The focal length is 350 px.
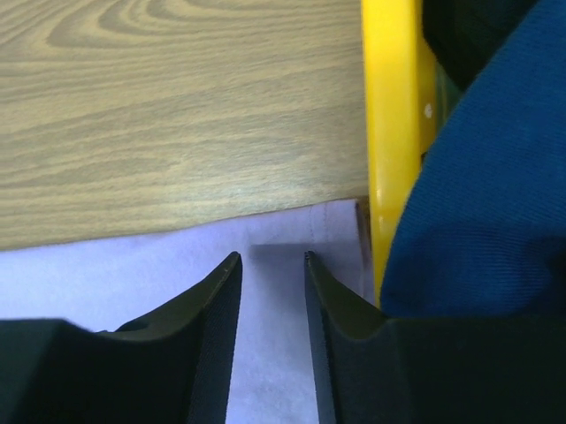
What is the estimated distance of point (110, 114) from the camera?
0.586 ft

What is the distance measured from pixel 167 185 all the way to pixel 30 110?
0.10 m

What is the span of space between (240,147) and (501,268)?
11.7cm

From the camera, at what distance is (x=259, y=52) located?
152 mm

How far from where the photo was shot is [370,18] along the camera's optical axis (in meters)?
0.08

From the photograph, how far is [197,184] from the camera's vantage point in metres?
0.17

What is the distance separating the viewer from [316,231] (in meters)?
0.15

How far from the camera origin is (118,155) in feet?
0.59

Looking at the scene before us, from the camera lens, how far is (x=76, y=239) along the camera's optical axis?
0.641 feet

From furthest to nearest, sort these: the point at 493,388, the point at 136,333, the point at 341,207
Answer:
the point at 341,207, the point at 136,333, the point at 493,388

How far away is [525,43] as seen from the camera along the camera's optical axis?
0.06 m

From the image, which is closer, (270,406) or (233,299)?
(233,299)

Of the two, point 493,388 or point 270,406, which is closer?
point 493,388

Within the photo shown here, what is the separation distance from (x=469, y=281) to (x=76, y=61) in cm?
20.8

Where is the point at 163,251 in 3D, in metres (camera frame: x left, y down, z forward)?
(0.063, 0.019, 0.178)

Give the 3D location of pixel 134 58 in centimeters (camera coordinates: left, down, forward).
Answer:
(7.5, -7.7, 17.1)

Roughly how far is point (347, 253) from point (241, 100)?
0.08 metres
